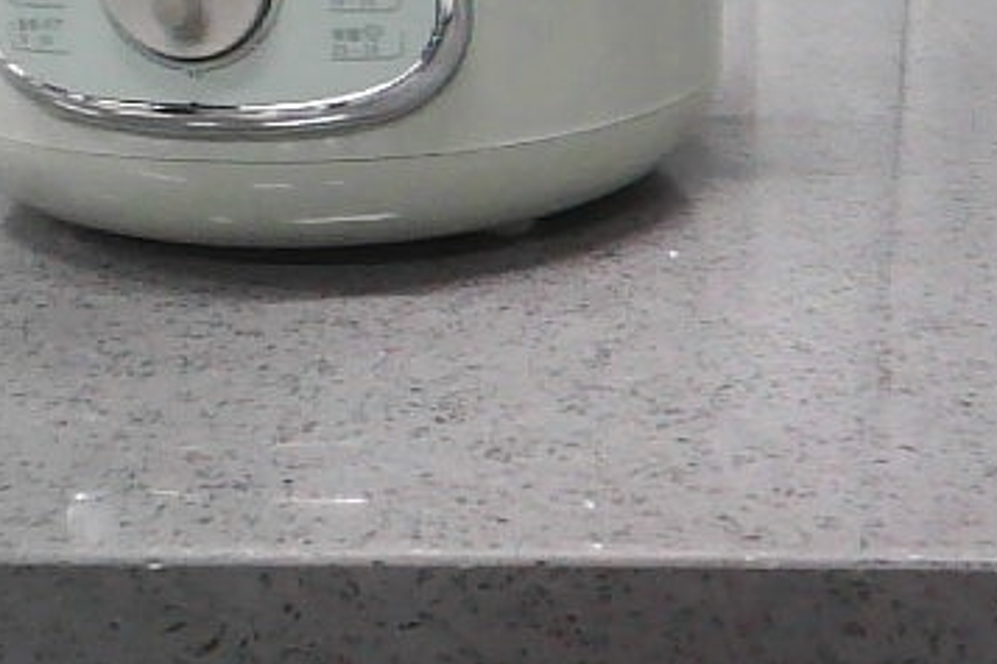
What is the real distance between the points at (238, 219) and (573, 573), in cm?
15.1
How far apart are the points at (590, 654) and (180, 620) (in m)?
0.08
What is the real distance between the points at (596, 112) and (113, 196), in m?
0.13
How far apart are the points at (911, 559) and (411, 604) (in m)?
0.09
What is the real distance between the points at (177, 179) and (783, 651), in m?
0.19
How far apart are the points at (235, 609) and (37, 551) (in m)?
0.04
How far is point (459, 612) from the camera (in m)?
0.26
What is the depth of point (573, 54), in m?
0.36
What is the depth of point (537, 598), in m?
0.25
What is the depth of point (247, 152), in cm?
34.0
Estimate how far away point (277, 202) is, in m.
0.34
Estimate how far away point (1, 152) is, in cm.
36.6
